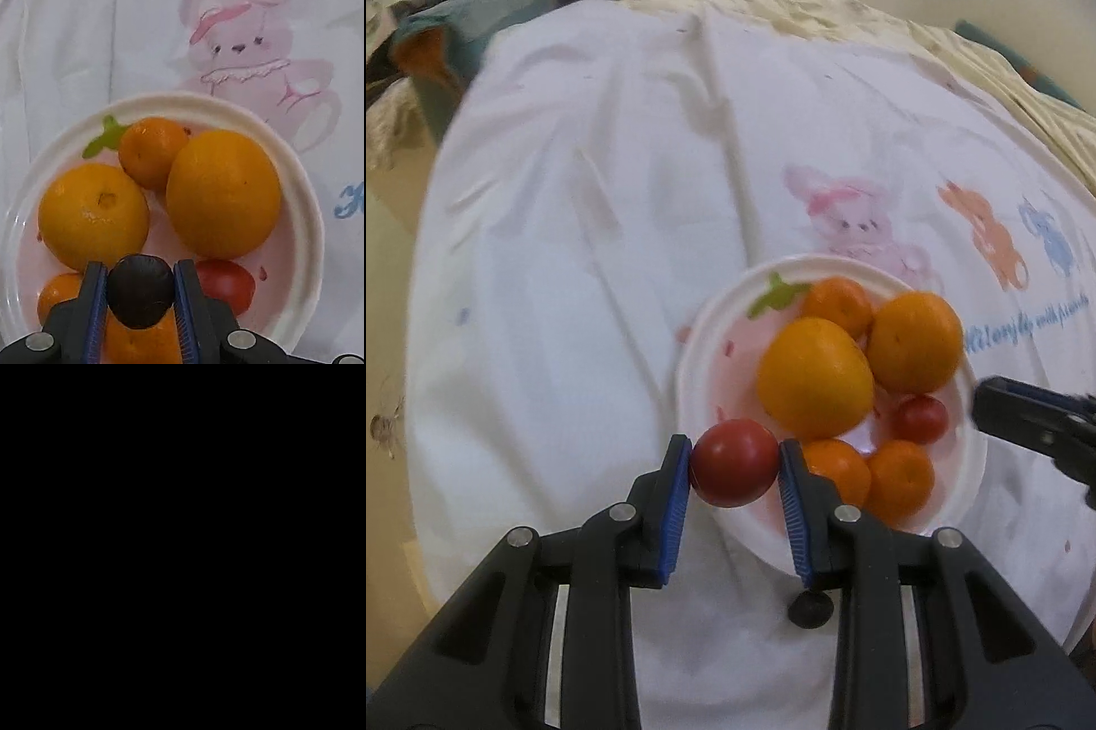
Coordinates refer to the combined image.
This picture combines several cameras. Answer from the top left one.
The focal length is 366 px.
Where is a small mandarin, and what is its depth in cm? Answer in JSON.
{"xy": [152, 151], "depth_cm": 20.1}
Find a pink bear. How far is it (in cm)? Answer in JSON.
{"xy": [243, 46], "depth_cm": 22.6}
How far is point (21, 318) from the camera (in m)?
0.21
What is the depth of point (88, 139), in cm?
24.3
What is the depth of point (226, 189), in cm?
15.5
